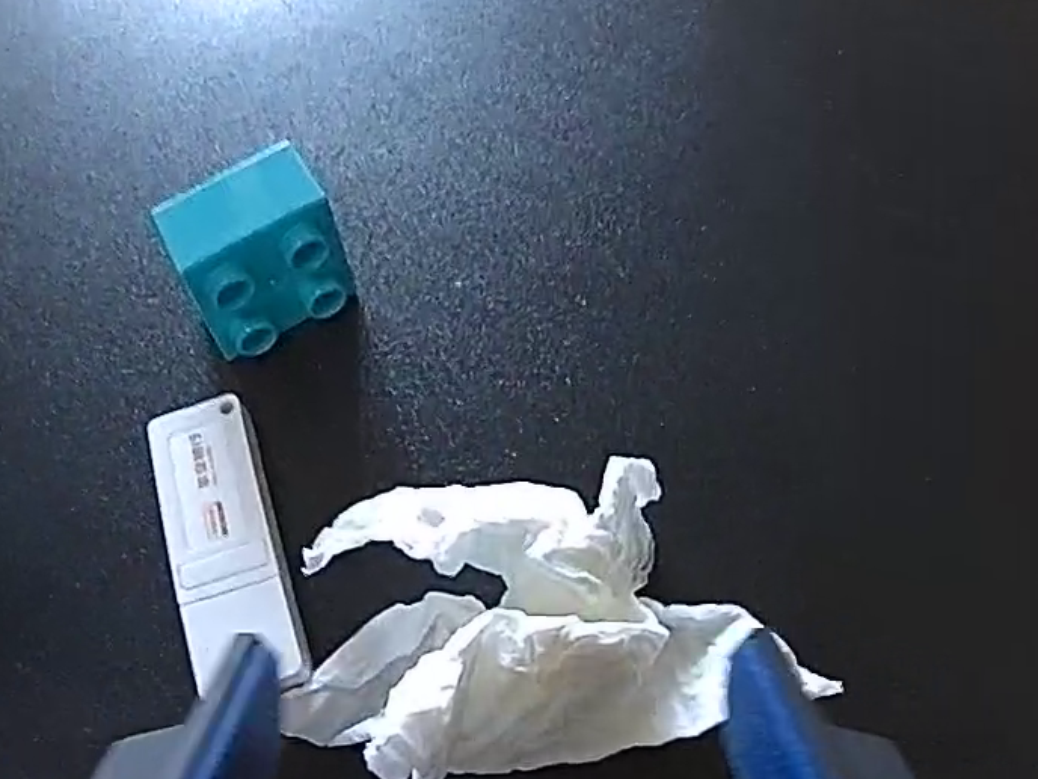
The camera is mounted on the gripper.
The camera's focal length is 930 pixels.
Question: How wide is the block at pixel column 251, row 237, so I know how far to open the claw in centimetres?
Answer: 3

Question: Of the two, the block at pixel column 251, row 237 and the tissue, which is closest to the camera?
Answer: tissue

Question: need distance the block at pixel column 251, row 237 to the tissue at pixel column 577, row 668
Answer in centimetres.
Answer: 9

